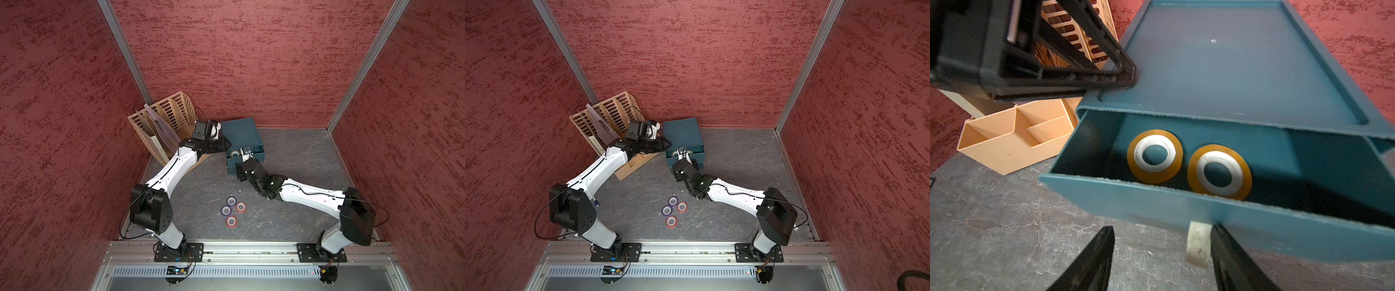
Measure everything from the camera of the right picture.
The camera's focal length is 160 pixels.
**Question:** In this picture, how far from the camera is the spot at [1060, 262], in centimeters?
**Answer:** 24.9

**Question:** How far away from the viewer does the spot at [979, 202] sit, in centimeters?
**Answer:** 30.7

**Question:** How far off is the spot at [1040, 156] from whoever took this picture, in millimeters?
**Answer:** 336

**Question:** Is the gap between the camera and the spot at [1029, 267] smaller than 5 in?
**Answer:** No.

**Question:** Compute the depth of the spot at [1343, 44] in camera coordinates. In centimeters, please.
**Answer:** 33.6

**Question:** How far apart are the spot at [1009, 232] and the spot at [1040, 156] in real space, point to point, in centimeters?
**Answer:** 13.1

